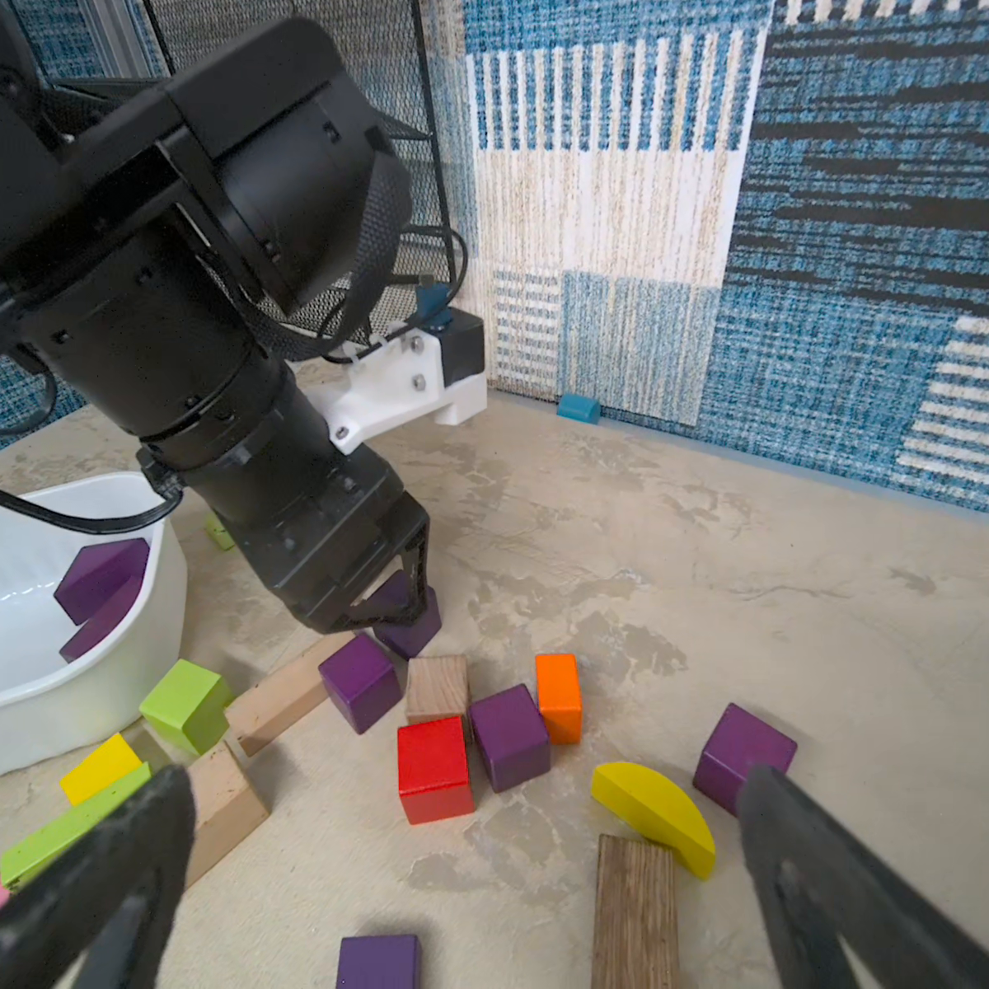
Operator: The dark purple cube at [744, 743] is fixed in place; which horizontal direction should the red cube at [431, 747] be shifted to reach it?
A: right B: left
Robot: A
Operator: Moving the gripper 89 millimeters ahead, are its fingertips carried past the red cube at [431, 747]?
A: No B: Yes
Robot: A
